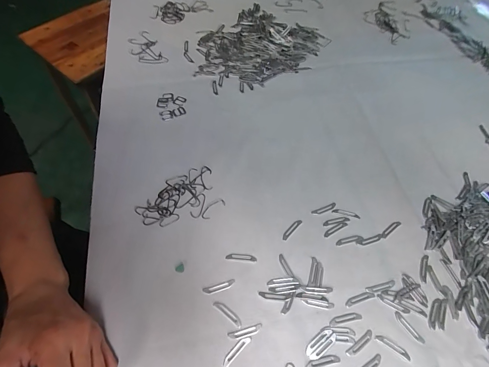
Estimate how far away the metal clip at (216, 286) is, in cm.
29.5
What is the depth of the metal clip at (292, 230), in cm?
33.0
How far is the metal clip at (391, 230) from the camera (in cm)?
33.8
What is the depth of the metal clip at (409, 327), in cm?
28.4
